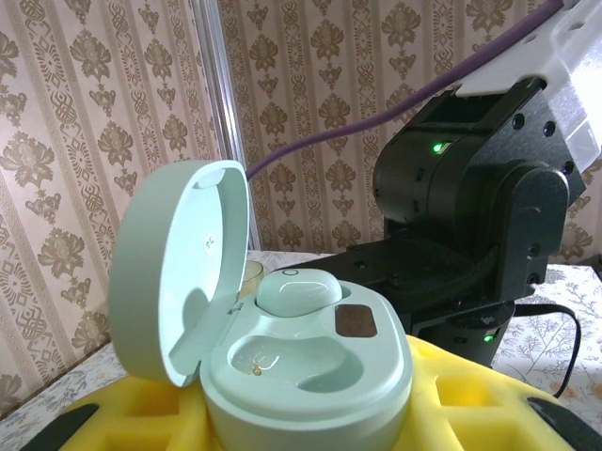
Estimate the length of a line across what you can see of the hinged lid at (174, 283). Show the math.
Actual size: about 3.9 cm
Opposite edges: (154, 379), (200, 161)
Size in the image = sqrt((200 - 154)^2 + (379 - 161)^2) = 223 px
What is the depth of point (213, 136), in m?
0.830
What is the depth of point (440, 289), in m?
0.154
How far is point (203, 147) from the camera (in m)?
0.804
